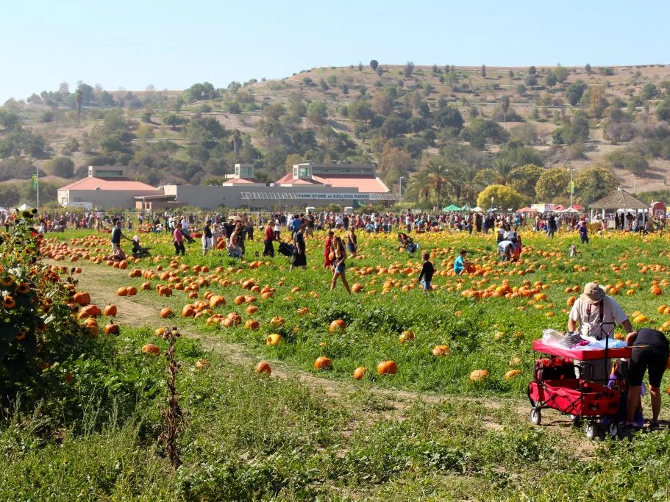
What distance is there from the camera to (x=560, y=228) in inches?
2036

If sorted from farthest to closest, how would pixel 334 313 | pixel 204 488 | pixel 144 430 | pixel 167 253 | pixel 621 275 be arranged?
pixel 167 253, pixel 621 275, pixel 334 313, pixel 144 430, pixel 204 488

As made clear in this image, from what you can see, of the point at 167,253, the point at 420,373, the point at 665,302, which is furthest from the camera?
the point at 167,253

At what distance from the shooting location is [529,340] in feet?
42.7

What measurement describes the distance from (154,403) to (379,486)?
9.44 feet

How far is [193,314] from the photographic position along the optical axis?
16766mm

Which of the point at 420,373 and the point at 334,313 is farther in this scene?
the point at 334,313

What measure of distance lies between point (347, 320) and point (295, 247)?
32.3ft

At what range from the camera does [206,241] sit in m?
30.7

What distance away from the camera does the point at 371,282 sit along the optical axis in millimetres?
21651

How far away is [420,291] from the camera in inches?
767

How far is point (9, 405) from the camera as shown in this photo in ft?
27.5

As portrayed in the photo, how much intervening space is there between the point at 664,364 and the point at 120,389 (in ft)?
18.4

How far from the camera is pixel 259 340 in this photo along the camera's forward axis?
1403cm

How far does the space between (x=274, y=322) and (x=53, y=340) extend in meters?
5.71

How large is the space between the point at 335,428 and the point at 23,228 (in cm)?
397

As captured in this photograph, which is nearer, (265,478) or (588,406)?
(265,478)

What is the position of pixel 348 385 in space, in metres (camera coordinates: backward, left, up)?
(-11.34, -0.18, -1.69)

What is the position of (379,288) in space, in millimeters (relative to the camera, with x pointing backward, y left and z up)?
(-20744, -1031, -863)

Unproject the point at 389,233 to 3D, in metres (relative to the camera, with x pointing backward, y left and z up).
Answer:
(-46.05, -2.78, 0.90)

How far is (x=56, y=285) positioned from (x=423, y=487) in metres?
5.16

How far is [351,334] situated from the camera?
13952mm
